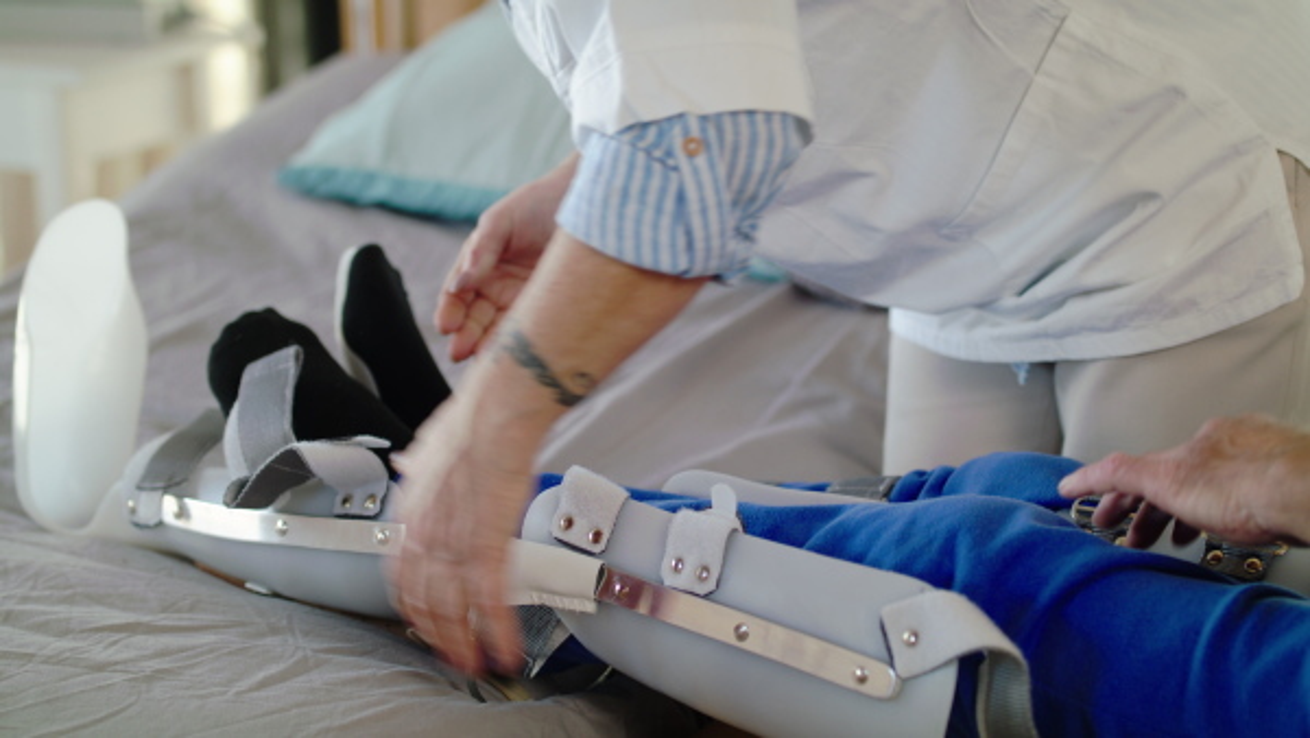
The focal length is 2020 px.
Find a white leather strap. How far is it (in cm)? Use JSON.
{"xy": [699, 544], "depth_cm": 126.4}
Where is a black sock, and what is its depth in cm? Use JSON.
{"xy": [313, 385], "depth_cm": 153.4}
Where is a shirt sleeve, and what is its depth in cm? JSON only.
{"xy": [682, 191], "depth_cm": 116.2}
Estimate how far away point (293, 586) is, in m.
1.441
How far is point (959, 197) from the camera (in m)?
1.454
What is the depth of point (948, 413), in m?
1.685
